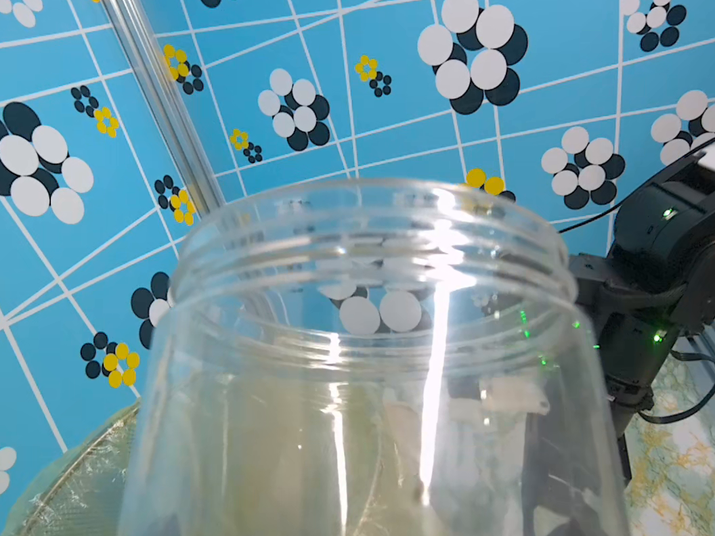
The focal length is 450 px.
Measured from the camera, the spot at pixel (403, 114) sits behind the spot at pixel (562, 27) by 9cm.
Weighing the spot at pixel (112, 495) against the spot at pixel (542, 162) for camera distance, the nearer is the spot at pixel (112, 495).
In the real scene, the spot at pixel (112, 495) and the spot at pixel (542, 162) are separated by 63cm, point to point.
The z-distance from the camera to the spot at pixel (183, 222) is 74cm.
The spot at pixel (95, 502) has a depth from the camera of 36cm.
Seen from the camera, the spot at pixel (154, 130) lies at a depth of 71cm.
